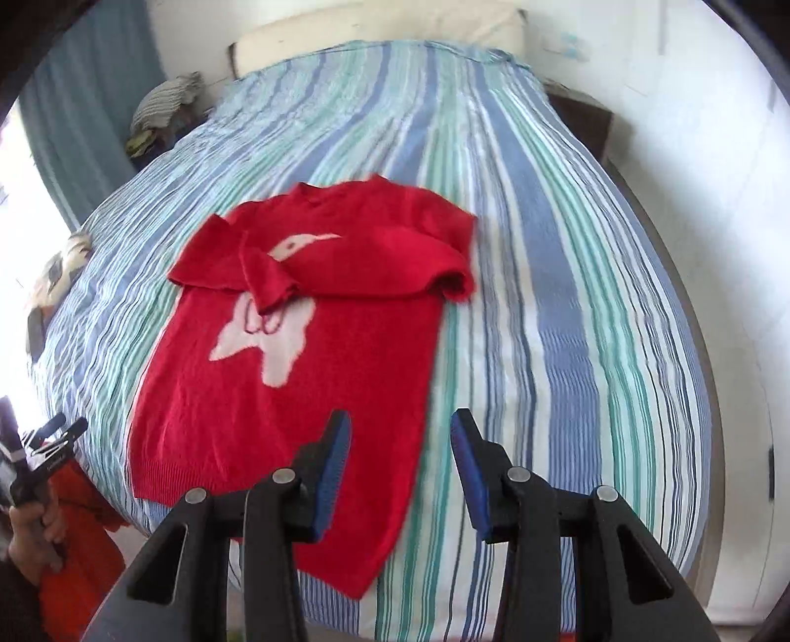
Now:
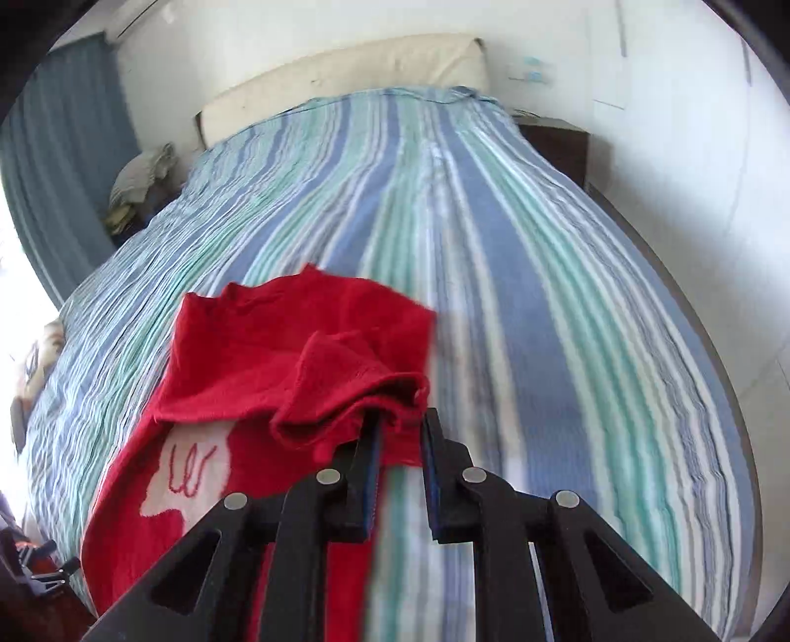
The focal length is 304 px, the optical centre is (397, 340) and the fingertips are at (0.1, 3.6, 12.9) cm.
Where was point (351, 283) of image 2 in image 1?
[412, 190]
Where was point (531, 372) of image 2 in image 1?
[542, 259]
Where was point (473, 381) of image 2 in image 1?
[502, 259]
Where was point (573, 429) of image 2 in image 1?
[570, 300]
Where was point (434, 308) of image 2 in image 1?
[476, 213]
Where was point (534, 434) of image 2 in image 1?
[544, 297]
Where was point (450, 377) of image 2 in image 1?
[487, 254]
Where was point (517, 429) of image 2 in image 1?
[532, 292]
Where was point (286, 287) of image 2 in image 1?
[354, 189]
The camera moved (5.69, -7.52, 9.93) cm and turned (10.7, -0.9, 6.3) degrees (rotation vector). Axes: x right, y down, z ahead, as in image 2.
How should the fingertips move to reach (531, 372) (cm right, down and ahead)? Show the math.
Same point in image 1: (542, 259)
Lens distortion: too large to triangulate
Depth by eye ≈ 21.9 cm
Right of the camera ≈ 10.4 cm
Down from the camera ≈ 2.5 cm
From the fingertips = (right, down, depth) − fingertips = (10.4, 2.5, 21.9) − (0.1, 3.6, 12.9) = (10.3, -1.1, 9.0) cm
Is that point where the fingertips would close? no
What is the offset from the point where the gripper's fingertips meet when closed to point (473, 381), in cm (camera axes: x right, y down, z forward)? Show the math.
Same point in image 1: (502, 259)
Lens distortion: too large to triangulate
Depth by eye ≈ 22.7 cm
Right of the camera ≈ 5.8 cm
Down from the camera ≈ 3.2 cm
From the fingertips = (right, down, depth) − fingertips = (5.8, 3.2, 22.7) − (0.1, 3.6, 12.9) = (5.7, -0.4, 9.8) cm
Is that point where the fingertips would close? no
